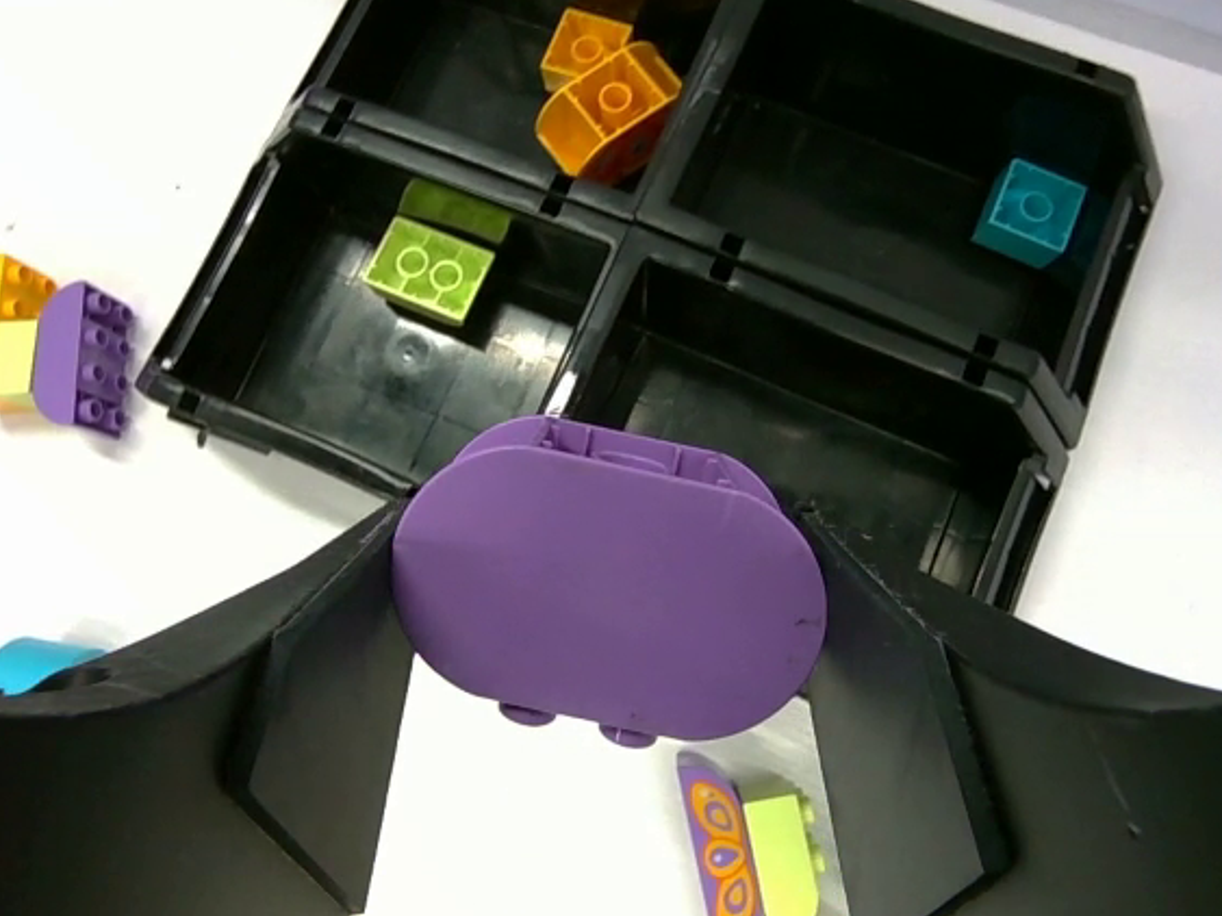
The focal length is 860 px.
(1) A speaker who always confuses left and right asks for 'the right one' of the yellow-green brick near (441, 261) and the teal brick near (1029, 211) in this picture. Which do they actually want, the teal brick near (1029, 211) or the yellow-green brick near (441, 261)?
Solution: the yellow-green brick
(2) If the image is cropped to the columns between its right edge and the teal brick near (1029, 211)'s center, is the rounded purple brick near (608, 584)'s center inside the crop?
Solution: no
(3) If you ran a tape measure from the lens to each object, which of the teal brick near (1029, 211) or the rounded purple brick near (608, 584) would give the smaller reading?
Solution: the rounded purple brick
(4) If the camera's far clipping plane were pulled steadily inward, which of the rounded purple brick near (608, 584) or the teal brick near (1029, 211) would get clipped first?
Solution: the teal brick
